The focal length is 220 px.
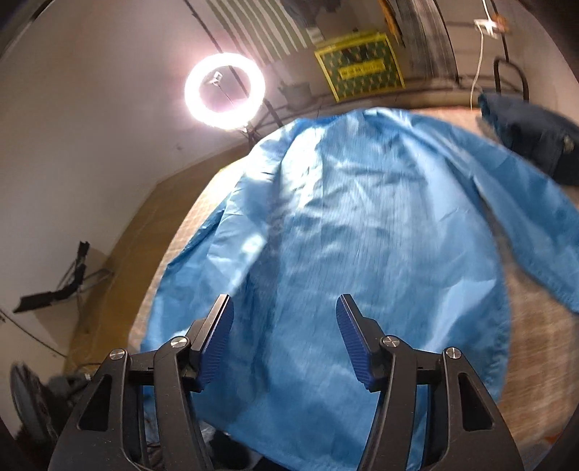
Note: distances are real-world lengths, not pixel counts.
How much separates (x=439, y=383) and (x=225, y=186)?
24.89 inches

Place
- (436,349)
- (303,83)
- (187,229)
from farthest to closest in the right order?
(303,83)
(187,229)
(436,349)

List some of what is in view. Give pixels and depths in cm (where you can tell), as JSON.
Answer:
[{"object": "big blue garment", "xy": [347, 232], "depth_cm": 27.8}, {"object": "bed", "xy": [536, 319]}, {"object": "yellow-green box", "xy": [362, 69], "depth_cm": 66.3}, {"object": "ring light", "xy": [224, 91]}]

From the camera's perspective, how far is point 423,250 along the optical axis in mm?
206

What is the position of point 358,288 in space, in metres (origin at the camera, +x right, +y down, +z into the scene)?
(0.078, 0.051, 0.225)

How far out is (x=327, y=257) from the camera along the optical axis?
0.894ft

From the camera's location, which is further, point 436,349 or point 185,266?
point 185,266

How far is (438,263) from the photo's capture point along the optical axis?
18.8 centimetres

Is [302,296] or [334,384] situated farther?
[302,296]

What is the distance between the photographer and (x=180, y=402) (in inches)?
1.70

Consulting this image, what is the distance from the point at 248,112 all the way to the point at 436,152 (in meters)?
0.60

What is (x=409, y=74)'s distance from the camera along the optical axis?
0.63 meters

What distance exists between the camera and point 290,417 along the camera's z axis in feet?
0.54

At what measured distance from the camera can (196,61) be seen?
42.49 inches

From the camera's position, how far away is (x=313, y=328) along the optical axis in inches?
8.87

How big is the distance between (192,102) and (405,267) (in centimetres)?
75.5

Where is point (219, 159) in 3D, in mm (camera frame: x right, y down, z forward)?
(-542, -672, 1689)

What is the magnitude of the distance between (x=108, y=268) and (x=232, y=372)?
2.07 metres
